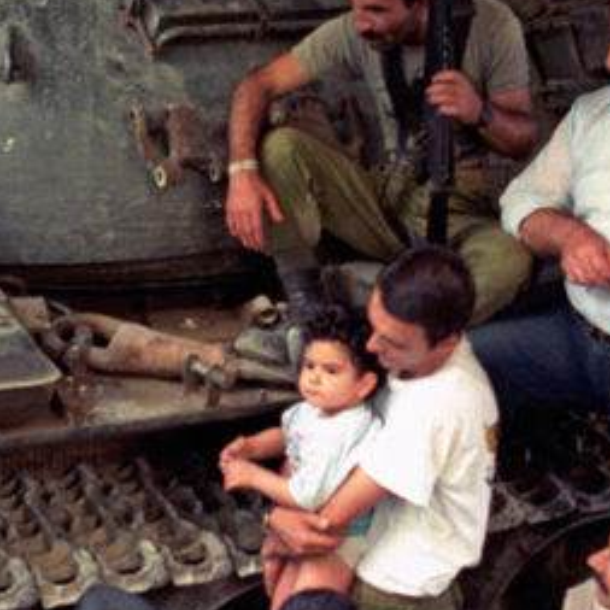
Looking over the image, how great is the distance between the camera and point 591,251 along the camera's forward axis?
5.52 metres

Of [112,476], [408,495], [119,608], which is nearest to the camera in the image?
[119,608]

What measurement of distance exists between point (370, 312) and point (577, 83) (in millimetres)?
2215

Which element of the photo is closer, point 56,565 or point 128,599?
point 128,599

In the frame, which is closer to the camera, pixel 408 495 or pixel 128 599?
pixel 128 599

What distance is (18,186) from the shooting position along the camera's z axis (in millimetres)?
6003

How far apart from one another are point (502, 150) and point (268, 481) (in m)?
1.49

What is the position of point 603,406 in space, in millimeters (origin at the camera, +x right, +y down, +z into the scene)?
(912, 310, 6000)

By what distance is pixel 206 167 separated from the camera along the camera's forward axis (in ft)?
19.9

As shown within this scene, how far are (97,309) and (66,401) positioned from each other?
27.3 inches

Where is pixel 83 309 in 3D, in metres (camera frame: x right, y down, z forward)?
(-0.72, 0.02, 6.28)

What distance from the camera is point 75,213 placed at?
6.02 metres

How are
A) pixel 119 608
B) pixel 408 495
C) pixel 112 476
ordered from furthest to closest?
pixel 112 476, pixel 408 495, pixel 119 608

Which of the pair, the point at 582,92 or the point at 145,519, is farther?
the point at 582,92

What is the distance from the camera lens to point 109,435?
18.3ft

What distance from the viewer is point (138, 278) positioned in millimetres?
6216

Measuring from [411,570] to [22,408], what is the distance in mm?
1185

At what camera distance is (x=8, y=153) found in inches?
237

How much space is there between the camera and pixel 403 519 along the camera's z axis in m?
5.22

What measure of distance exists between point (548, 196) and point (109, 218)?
1.34 meters

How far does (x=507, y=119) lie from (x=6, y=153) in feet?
5.08

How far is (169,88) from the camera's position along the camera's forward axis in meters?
6.18

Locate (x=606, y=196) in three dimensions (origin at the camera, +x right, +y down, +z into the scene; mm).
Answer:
(863, -310, 5661)
